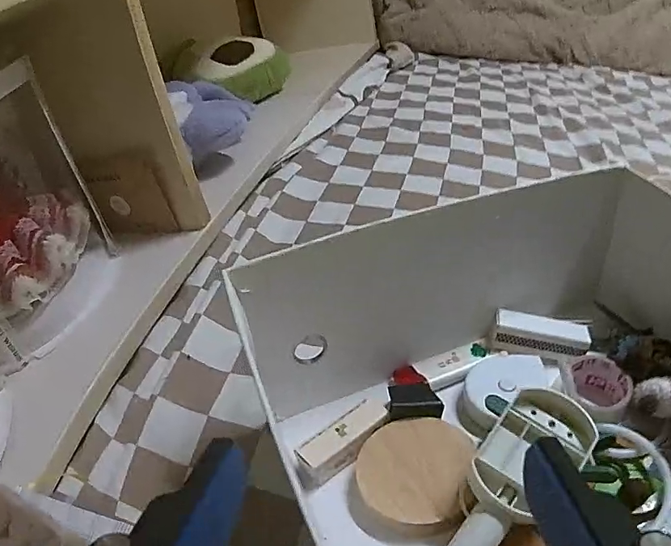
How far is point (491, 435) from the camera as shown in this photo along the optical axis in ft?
0.713

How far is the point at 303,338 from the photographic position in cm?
27.1

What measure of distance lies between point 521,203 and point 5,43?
400 millimetres

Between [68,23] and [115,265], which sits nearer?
[68,23]

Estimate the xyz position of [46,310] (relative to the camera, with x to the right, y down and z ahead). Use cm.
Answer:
(-24.5, 2.6, 36.9)

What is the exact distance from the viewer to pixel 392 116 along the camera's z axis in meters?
0.667

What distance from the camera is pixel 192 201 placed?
1.426 ft

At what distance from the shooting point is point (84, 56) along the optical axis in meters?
0.348

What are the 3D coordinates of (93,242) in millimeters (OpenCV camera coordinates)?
(-228, -33, 428)

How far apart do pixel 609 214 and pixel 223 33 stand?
834 mm

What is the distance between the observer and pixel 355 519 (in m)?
0.237

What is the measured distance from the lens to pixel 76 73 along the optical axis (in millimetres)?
357

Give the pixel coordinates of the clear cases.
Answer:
(6, 185)

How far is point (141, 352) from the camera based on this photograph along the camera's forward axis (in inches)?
14.35

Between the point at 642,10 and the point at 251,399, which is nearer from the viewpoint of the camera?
the point at 251,399

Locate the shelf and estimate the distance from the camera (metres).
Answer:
(127, 31), 0.336 metres

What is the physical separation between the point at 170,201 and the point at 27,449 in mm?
248

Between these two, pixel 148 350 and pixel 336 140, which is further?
pixel 336 140

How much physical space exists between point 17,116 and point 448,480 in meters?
0.408
